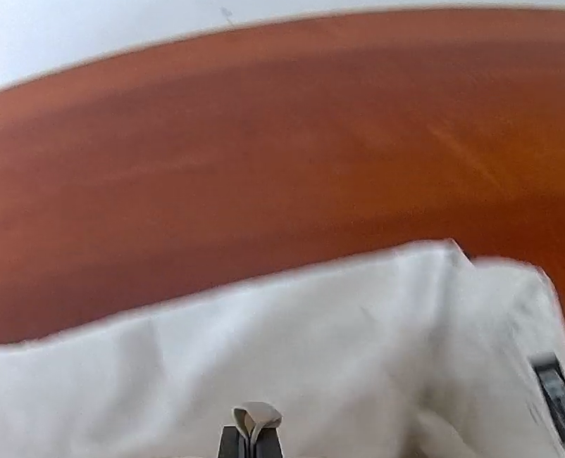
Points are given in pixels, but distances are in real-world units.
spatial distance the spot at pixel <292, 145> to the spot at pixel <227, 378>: 20.5 cm
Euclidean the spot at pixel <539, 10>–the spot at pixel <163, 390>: 62.7 cm
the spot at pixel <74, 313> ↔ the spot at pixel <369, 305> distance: 18.3 cm
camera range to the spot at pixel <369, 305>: 28.5 cm
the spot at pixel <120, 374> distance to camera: 27.4 cm
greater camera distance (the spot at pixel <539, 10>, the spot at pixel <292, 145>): the spot at pixel <539, 10>
